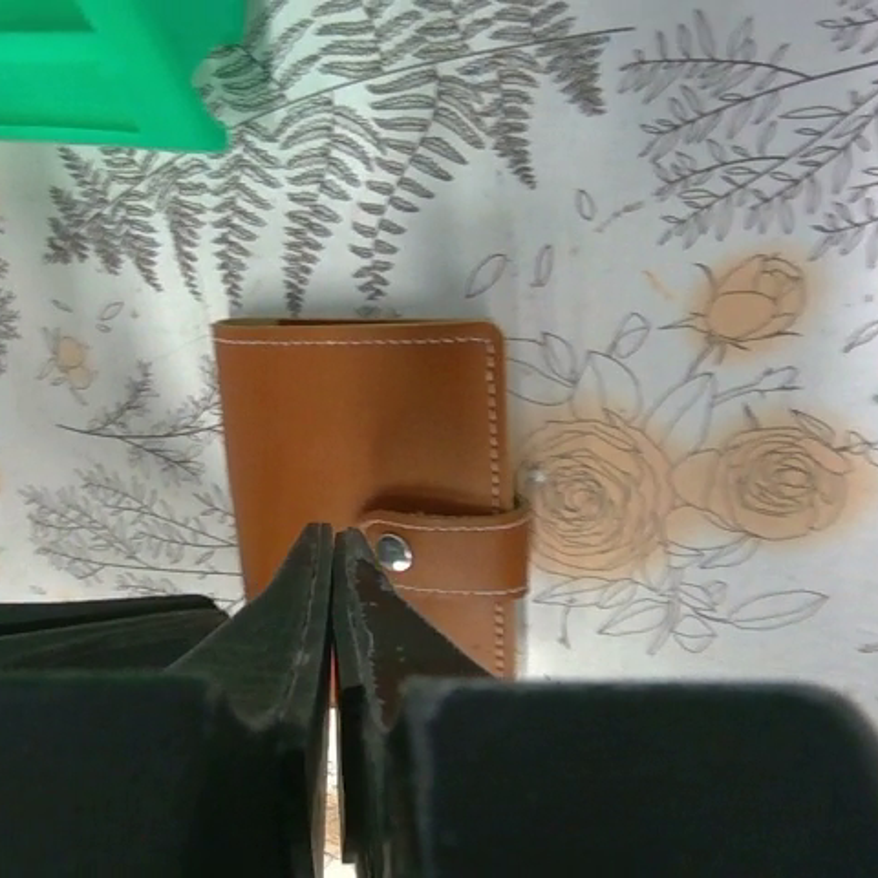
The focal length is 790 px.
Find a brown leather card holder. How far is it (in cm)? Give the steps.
Pixel: (366, 428)
Endpoints: (233, 497), (514, 497)
Apparent span = 514 - 233 = 281 px
Real span ≈ 7.3 cm
Distance from the camera = focal length × real span / apparent span = 790 × 7.3 / 281 = 20.5 cm
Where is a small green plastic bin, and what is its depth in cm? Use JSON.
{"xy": [64, 72], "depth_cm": 16.1}
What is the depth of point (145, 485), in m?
0.242
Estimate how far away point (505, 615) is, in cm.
19.1
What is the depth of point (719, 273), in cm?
16.2
